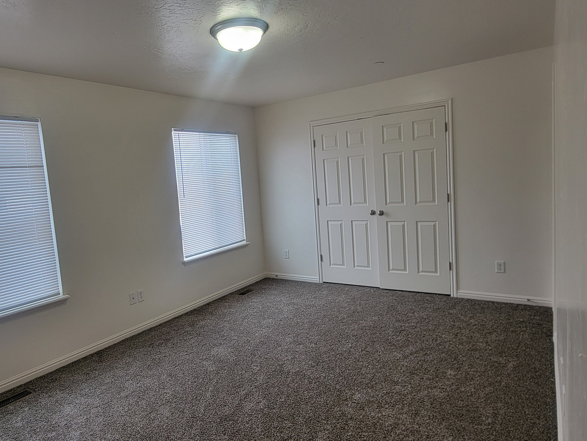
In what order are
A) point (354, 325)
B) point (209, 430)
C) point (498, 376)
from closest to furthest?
1. point (209, 430)
2. point (498, 376)
3. point (354, 325)

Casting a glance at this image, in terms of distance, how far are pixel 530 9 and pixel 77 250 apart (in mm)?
3955

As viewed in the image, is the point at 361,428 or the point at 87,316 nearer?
the point at 361,428

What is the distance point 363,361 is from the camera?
3203 millimetres

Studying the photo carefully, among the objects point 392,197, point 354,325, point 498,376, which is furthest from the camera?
point 392,197

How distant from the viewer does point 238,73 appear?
12.3 ft

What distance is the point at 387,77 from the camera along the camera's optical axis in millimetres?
4591

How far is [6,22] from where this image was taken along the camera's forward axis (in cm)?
211

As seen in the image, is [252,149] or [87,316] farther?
[252,149]

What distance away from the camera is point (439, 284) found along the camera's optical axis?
15.7 ft

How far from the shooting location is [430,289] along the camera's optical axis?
4841 millimetres

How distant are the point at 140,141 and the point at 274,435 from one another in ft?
9.93

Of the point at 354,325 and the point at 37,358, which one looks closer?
the point at 37,358

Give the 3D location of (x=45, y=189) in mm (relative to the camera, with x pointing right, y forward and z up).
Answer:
(-2111, 3091, 266)

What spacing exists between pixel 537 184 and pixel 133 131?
13.2 feet

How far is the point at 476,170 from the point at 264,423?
3.39m

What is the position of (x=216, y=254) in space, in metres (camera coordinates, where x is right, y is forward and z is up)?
(-1.00, 4.91, -0.43)

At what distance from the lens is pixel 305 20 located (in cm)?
263

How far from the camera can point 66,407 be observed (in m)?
2.58

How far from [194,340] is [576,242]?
3.30m

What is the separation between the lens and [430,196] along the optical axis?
4683mm

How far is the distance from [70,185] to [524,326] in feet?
13.7

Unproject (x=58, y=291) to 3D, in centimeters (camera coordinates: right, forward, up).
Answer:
(-205, 319, -62)
